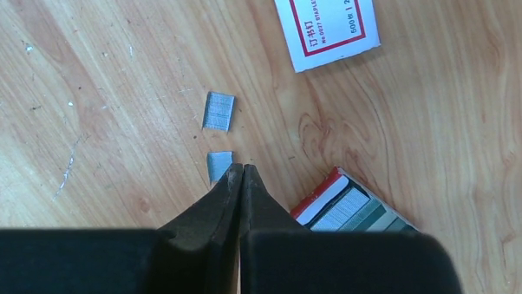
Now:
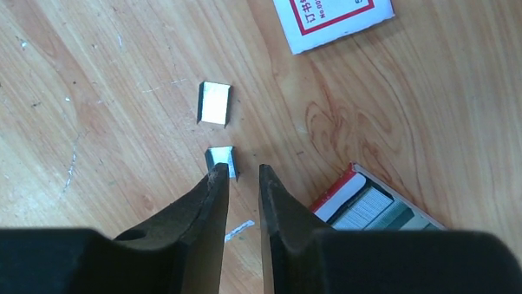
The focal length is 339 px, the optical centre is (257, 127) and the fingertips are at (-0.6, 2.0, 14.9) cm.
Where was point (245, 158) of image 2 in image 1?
[242, 162]
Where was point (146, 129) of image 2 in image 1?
[149, 134]
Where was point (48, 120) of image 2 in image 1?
[48, 123]
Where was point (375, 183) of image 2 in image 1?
[356, 184]
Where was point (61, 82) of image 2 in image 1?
[66, 87]
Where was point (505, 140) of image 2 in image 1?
[456, 148]
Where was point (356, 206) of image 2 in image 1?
[339, 204]
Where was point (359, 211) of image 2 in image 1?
[341, 208]
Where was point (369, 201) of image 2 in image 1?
[350, 199]
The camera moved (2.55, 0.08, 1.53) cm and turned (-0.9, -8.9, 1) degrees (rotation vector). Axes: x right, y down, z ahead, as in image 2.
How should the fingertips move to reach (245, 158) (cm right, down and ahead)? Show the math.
In image 1: (242, 162)
Lens distortion: small
Without the rotation = (242, 162) rotated by (0.9, 8.9, -1) degrees = (295, 157)
Shift in x = 295 − 245 = 50 px
Pixels from centre = 295 − 257 = 38 px
Depth = (focal length × move right − pixels from centre × move ahead) ÷ shift = (339 × 2.55 − 38 × 1.53) ÷ 50 = (864.45 − 58.14) ÷ 50 = 806.31 ÷ 50 = 16.1 cm
Right of the camera = (x − centre x) × depth ÷ focal length = (245 − 257) × 16.1 ÷ 339 = -0.6 cm
Down from the camera = (y − centre y) × depth ÷ focal length = (158 − 127) × 16.1 ÷ 339 = 1.5 cm
From the fingertips = (right, down, depth) − fingertips = (-0.6, 1.5, 16.1) − (-0.6, 2.0, 14.9) = (0.0, -0.5, 1.2) cm
Would the fingertips close on that exact spot? maybe
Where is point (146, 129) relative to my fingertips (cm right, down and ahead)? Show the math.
In image 1: (149, 134)
Lens distortion: small
Without the rotation = (149, 134) rotated by (0.9, 8.9, -1) degrees = (205, 130)
Shift in x = 205 − 146 = 59 px
Pixels from centre = 205 − 257 = -52 px
Depth = (focal length × move right − pixels from centre × move ahead) ÷ shift = (339 × 2.55 − (-52) × 1.53) ÷ 59 = (864.45 − (-79.56)) ÷ 59 = 944.01 ÷ 59 = 16.0 cm
Right of the camera = (x − centre x) × depth ÷ focal length = (146 − 257) × 16.0 ÷ 339 = -5.2 cm
Down from the camera = (y − centre y) × depth ÷ focal length = (129 − 127) × 16.0 ÷ 339 = 0.1 cm
From the fingertips = (right, down, depth) − fingertips = (-5.2, 0.1, 16.0) − (-0.6, 2.0, 14.9) = (-4.6, -1.9, 1.1) cm
Would the fingertips close on that exact spot? no
